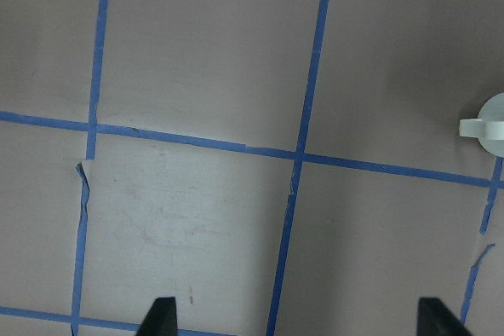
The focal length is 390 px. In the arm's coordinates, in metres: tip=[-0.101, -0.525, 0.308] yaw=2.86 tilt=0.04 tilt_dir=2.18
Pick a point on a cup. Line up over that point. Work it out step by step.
Cup: pixel (502, 127)
Where the gripper would land: (265, 179)
Offset right in the picture ≈ 0.229 m
Offset up in the picture ≈ 0.063 m
Picture right, in the arm's axes = (cos(yaw), sin(yaw)) = (cos(2.86), sin(2.86)) = (-0.961, 0.278)
Picture up, in the arm's axes = (-sin(yaw), cos(yaw)) = (-0.278, -0.961)
Move = offset right × picture right + offset up × picture up = 0.229 × (-0.961, 0.278) + 0.063 × (-0.278, -0.961) = (-0.238, 0.003) m
Target = tip + move = (-0.101, -0.525) + (-0.238, 0.003) = (-0.339, -0.522) m
Distance to move = √((-0.238)² + 0.003²) = 0.238 m
Lined up already (within 0.02 m)? 0.238 ≥ 0.02, so no
